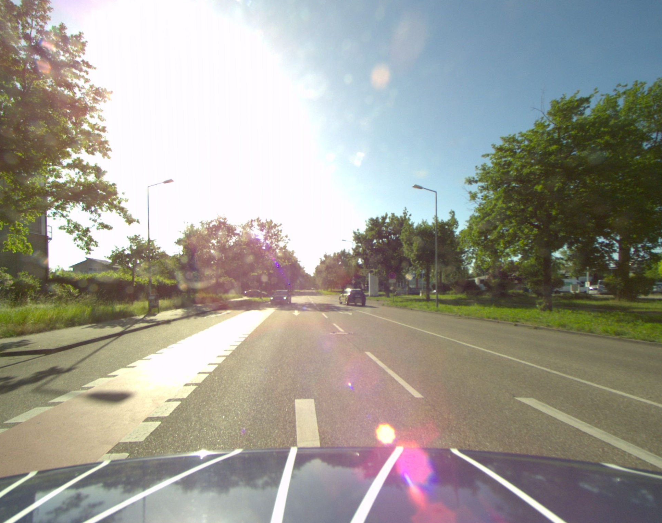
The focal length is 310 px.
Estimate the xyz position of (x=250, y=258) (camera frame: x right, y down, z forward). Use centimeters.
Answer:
(-972, -37, 3599)

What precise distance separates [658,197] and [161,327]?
2210cm

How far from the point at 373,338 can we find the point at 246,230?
1301 inches

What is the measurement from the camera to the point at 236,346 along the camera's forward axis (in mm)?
8713

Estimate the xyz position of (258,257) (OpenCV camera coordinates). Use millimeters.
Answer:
(-8956, -455, 37030)

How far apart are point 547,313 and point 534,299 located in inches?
584

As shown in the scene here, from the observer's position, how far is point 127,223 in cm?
1438

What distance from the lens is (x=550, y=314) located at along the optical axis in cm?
1593

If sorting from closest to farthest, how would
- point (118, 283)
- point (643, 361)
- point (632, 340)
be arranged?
point (643, 361) → point (632, 340) → point (118, 283)

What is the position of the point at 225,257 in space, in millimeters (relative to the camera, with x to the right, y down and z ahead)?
(-16153, -624, 45800)

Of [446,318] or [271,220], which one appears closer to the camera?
[446,318]

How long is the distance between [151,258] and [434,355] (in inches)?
833

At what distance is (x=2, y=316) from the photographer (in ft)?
35.5

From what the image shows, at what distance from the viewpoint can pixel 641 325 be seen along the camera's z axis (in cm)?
1218

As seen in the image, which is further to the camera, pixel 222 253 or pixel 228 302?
pixel 222 253

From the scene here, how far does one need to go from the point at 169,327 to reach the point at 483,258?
16483 mm

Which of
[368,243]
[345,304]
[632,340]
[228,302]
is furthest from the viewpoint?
[368,243]

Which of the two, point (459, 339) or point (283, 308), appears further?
point (283, 308)

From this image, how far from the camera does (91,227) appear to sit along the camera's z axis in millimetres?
12596

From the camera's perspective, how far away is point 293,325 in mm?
13829

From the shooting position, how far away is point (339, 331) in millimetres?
11810

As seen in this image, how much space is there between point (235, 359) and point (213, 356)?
0.69m

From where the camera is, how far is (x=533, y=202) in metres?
14.6
